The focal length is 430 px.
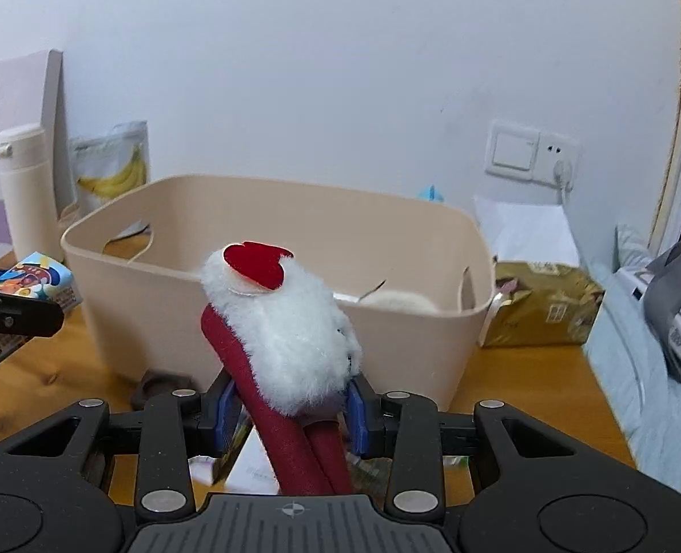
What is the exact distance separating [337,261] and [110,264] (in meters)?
0.231

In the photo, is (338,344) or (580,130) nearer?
(338,344)

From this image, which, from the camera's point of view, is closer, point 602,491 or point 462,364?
point 602,491

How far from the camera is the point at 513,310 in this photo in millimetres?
364

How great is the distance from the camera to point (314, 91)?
63.4cm

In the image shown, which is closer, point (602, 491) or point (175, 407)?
point (602, 491)

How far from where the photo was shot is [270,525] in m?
0.051

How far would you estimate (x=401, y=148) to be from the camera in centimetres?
66.9

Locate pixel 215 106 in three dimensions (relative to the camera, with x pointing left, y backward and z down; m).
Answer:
(0.203, -0.651, -0.286)

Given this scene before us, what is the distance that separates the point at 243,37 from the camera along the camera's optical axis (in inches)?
23.47

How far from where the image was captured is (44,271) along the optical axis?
183 mm

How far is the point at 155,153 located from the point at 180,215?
0.367m

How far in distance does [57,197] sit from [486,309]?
79.7cm

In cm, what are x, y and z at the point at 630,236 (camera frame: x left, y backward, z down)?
(-56.0, -67.9, -7.5)

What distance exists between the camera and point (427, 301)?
1.154 feet

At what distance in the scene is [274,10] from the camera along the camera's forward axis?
0.574 m

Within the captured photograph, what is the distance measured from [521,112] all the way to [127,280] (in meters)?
0.642
